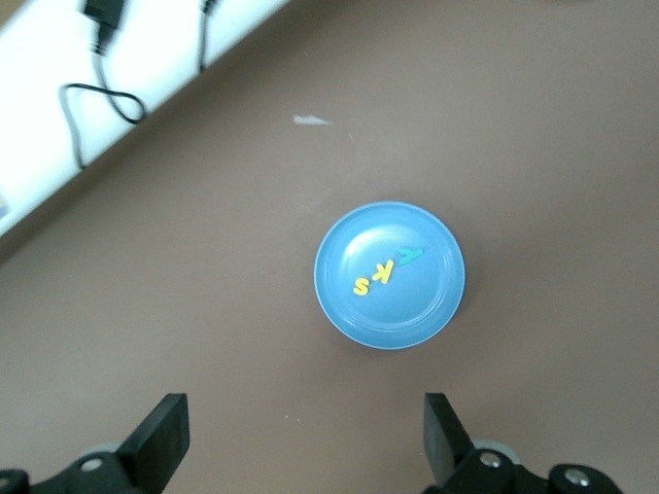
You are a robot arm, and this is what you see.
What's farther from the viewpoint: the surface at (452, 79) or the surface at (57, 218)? It's the surface at (57, 218).
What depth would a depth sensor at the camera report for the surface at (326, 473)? The depth is 58.9 centimetres.
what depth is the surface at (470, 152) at Roughly 52.0 centimetres from the viewpoint.
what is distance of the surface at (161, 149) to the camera Its depth is about 57.4 centimetres.
